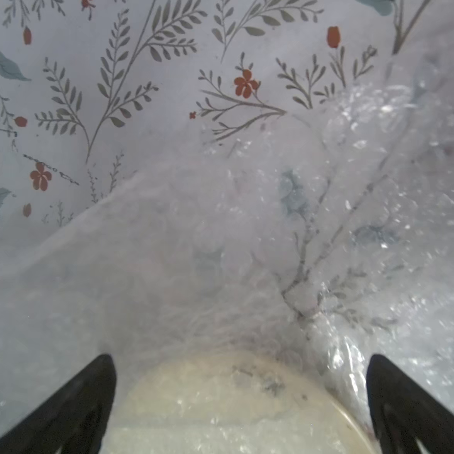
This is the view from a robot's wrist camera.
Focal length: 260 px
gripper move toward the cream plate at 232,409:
Left: 0.006 m, down: 0.066 m and forward: 0.023 m.
